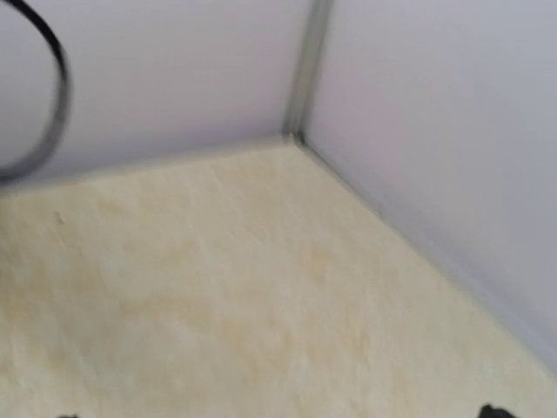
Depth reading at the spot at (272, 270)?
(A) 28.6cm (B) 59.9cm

(B) 59.9cm

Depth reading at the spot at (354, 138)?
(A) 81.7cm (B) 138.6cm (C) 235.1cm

(A) 81.7cm

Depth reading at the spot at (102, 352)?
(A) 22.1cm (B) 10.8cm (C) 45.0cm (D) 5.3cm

(C) 45.0cm

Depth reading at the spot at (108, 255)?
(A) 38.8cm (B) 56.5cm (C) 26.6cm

(B) 56.5cm

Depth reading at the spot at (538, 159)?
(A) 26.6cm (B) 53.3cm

(B) 53.3cm

